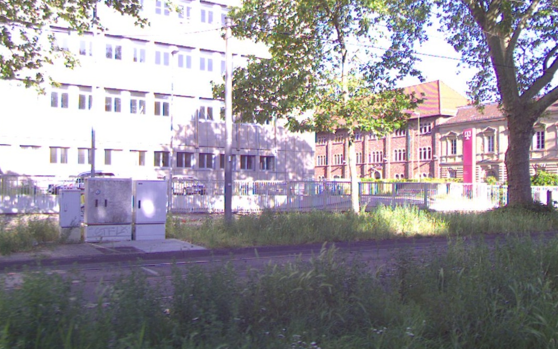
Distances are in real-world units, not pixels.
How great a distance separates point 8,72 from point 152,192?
6.44m

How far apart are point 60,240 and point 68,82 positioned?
36.1 metres

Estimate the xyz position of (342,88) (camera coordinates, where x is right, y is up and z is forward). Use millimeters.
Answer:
(2281, 2994, 19159)

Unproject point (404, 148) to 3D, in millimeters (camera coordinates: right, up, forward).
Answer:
(18212, 3677, 78385)

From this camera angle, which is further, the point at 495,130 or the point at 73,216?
the point at 495,130

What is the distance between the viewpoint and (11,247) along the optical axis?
33.9 ft

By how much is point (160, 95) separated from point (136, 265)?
41.2 m

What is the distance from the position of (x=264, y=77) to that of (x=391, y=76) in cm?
529

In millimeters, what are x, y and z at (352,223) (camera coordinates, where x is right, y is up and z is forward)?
(2096, -1363, 15270)

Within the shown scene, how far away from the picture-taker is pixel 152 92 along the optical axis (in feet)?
158

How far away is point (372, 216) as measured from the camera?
644 inches

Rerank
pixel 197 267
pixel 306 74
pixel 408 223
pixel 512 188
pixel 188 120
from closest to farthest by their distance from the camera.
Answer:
pixel 197 267 → pixel 408 223 → pixel 306 74 → pixel 512 188 → pixel 188 120

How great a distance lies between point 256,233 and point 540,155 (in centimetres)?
5751

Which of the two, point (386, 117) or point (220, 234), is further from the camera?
point (386, 117)

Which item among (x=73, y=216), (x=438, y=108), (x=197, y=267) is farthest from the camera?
(x=438, y=108)

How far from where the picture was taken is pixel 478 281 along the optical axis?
615cm

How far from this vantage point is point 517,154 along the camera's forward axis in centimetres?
2273

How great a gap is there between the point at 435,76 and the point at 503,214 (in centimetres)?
6455

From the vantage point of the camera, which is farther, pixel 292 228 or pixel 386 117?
pixel 386 117

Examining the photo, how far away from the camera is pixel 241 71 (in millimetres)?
18341

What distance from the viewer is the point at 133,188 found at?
42.7 feet

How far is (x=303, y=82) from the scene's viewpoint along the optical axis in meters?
17.5

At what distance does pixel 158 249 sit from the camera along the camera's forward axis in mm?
11059
